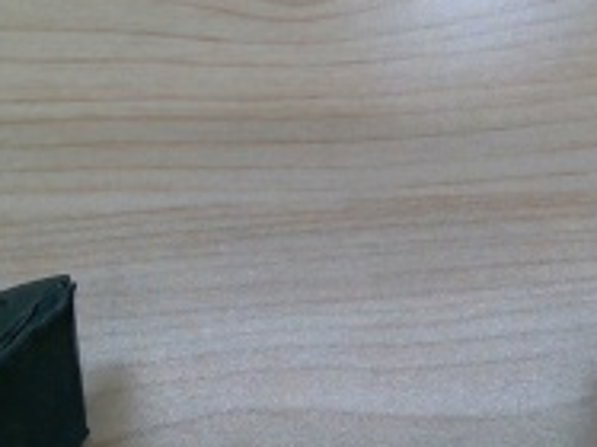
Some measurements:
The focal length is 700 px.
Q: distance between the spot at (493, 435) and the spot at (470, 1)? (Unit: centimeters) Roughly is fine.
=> approx. 9 centimeters
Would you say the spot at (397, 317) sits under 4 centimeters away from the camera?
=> no
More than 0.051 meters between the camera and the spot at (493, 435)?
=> yes
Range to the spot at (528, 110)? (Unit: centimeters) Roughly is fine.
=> approx. 13 centimeters
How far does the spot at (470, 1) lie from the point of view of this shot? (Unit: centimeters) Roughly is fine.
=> approx. 14 centimeters
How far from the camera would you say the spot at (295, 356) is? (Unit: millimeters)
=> approx. 104 millimeters
